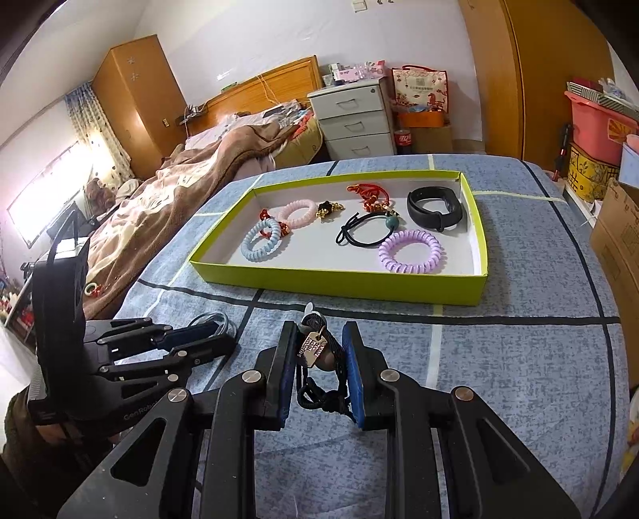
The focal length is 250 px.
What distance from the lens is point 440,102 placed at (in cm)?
110.3

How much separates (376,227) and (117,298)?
0.608 meters

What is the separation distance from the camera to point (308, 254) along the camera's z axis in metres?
0.242

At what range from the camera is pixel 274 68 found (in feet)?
4.583

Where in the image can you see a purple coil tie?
[410,252]

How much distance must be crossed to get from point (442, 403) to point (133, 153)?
294.5 centimetres

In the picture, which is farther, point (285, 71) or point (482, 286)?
point (285, 71)

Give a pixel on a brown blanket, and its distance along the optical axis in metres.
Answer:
(180, 188), 0.789 metres

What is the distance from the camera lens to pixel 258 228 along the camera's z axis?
0.288 meters

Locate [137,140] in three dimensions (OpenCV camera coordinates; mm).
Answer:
(-1779, -1262, 1688)

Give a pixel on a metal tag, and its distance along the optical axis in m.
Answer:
(314,347), 0.109 m

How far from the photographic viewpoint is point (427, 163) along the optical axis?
30.5cm

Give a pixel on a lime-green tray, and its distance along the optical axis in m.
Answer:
(336, 282), 0.179 m

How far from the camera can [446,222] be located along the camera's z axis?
20.1cm

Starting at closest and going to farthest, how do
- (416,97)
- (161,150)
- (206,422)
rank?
(206,422)
(416,97)
(161,150)

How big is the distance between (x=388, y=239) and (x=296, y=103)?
1.622 metres

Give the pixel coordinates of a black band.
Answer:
[435, 214]

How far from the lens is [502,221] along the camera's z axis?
0.630ft

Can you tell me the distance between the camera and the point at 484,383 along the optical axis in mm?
112

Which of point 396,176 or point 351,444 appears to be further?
point 396,176

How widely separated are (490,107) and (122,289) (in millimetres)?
1766

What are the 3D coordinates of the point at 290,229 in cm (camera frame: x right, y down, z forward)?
(-3.2, -4.5, 28.1)
